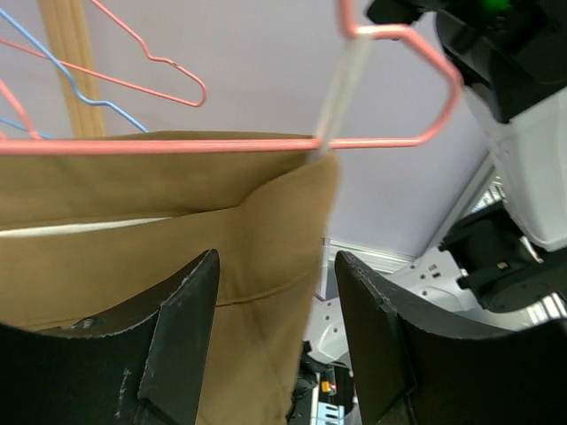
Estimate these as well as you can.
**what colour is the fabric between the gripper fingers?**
It's a brown, khaki-like colour.

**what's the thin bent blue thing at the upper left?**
a clothes hanger

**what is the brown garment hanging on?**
a pink hanger

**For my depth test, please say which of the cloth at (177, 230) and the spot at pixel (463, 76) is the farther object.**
the spot at pixel (463, 76)

